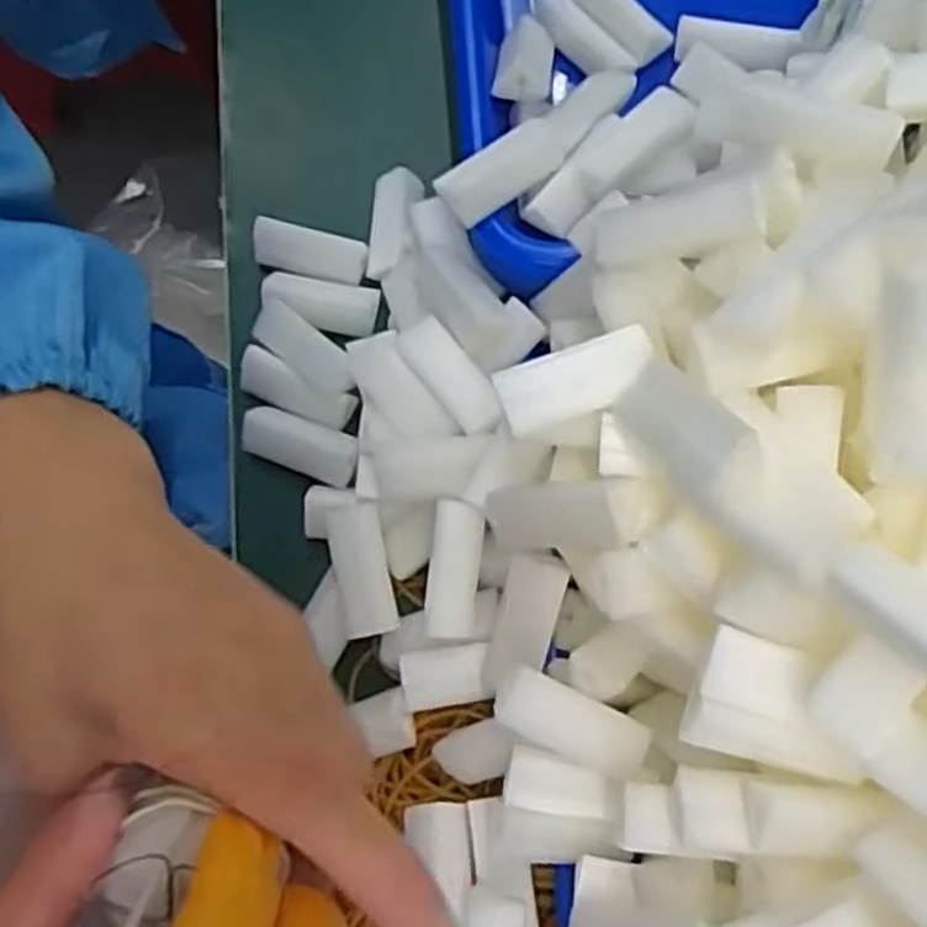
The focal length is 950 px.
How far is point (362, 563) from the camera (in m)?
0.334
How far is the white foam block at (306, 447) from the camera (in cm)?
36.0
